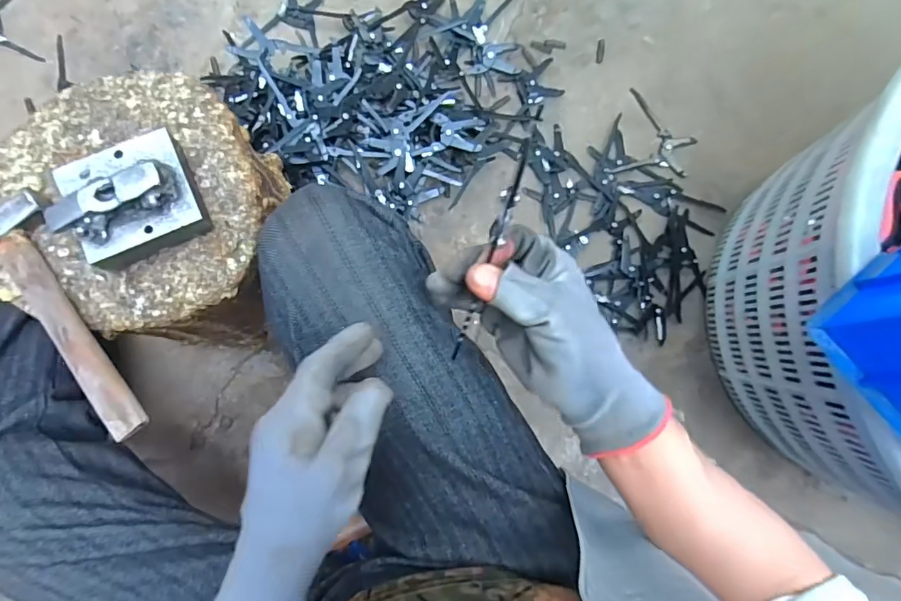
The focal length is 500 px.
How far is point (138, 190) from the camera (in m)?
0.36
